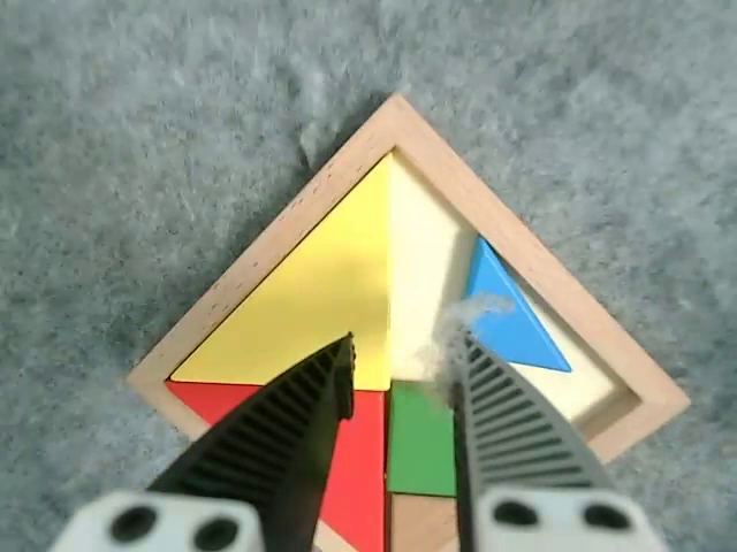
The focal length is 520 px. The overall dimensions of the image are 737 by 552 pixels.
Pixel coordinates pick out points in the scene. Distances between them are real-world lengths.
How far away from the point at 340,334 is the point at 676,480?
117 mm

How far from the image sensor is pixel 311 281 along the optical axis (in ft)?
0.490

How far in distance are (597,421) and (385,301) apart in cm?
7.4

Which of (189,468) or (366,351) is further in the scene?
(366,351)

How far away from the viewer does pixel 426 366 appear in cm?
15.8

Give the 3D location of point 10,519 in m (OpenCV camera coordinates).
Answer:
(-0.139, 0.095, 0.202)

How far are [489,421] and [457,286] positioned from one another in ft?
0.204

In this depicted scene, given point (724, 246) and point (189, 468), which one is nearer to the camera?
point (189, 468)

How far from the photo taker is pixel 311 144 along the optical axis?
147 millimetres

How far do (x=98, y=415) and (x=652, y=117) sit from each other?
7.70 inches

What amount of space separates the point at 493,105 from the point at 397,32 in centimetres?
3.1

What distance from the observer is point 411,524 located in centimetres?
17.0

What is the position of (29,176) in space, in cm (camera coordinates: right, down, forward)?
(-10.3, -3.1, 15.9)

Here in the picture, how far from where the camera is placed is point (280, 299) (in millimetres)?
152

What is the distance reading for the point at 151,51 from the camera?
0.144m

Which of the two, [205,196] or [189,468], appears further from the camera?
[205,196]

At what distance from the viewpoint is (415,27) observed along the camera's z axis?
0.445 feet

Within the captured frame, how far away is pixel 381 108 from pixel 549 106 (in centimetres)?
4.4

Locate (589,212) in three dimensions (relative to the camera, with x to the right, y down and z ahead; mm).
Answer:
(61, -18, 144)

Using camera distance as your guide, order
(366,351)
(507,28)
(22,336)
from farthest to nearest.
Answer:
(22,336) > (366,351) > (507,28)

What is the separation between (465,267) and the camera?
0.490 feet

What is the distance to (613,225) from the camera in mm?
145

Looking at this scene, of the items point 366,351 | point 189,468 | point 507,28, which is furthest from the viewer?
point 366,351
